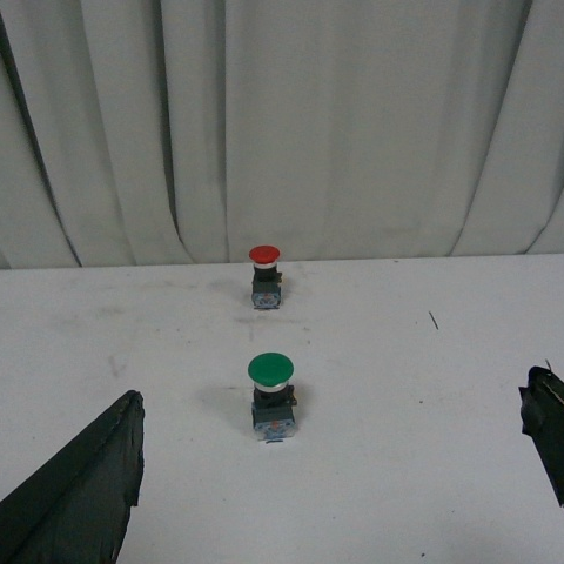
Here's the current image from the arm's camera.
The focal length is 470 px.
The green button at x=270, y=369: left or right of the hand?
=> left
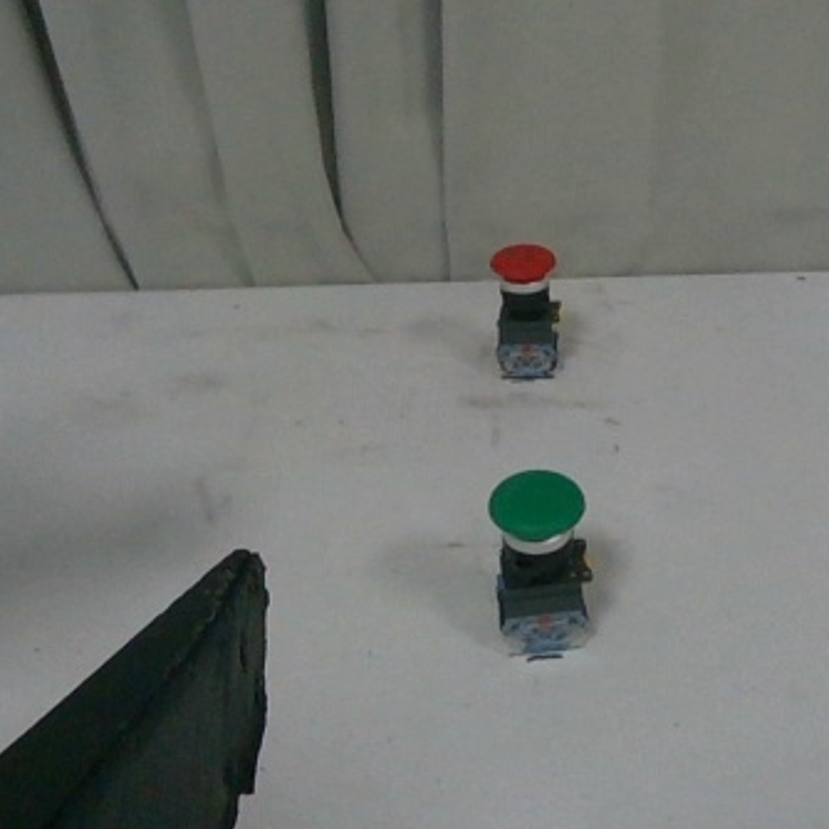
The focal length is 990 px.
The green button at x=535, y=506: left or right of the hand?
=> left
